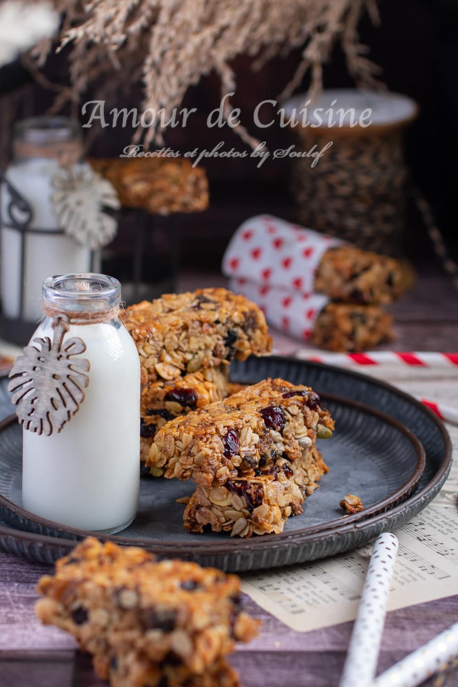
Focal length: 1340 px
If you measured from the camera, how much farther would the wooden leaf ornament at 49,381 be than the granola bar at 145,606, in mm? Answer in JSON. Answer: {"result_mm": 103}
What's the spatial distance between the wooden leaf ornament at 49,381 and the granola bar at 145,606, in mm? Answer in JSON. Answer: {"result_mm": 150}
please estimate depth for the spot at 38,443
Answer in mm. Answer in JSON. Answer: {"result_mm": 699}
Give me the depth of the spot at 68,513. Answer in mm. Answer in JSON. Answer: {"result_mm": 704}
